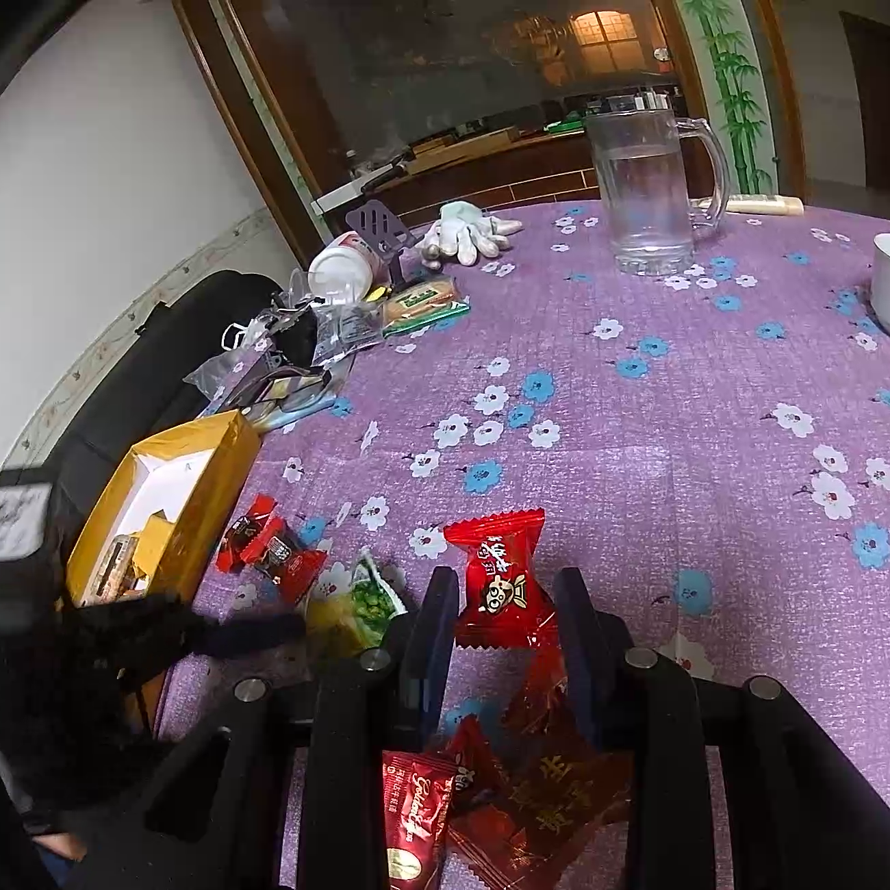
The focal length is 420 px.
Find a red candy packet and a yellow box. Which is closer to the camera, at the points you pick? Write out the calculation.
Red candy packet: at (509, 610), depth ≈ 11.6 cm
Yellow box: at (185, 459), depth ≈ 35.8 cm
Compare the depths: 11.6 < 35.8
Closer to the camera: red candy packet
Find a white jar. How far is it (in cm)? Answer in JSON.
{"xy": [346, 263], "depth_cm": 44.7}
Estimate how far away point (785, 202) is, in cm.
33.6
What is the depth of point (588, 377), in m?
0.26
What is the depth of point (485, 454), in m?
0.24
